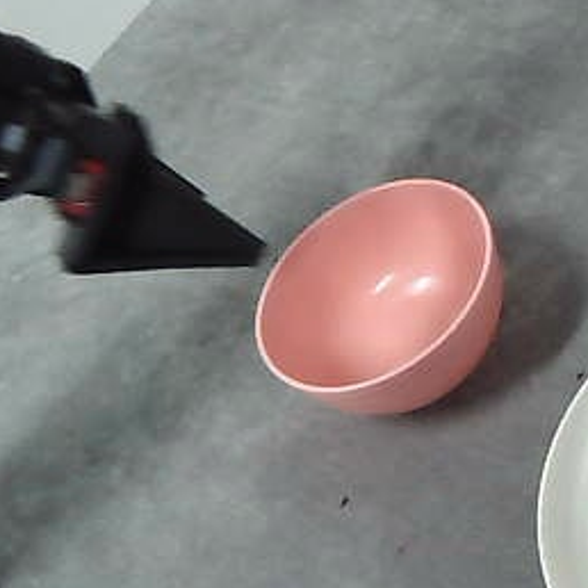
Query: Is the bowl seen at (384, 297) over 4 inches wide? Reply YES or NO.
Result: YES
Query: Please say which way the bowl seen at (384, 297) must be moved horizontally for it to be centred in this photo.
Result: left
